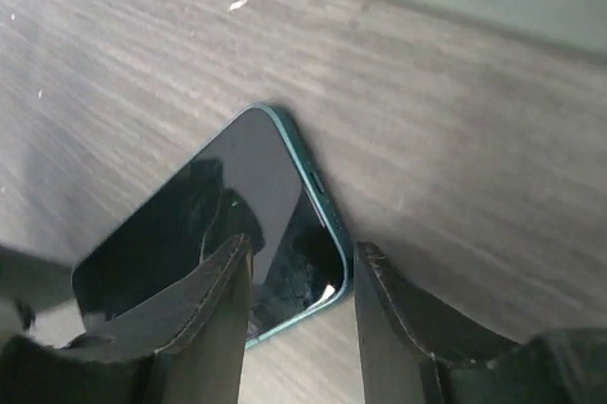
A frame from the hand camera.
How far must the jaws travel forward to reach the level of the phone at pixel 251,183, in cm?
3.1
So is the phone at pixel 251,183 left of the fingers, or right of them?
left
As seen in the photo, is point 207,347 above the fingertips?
no
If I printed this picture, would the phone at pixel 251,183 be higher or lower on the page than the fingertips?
higher
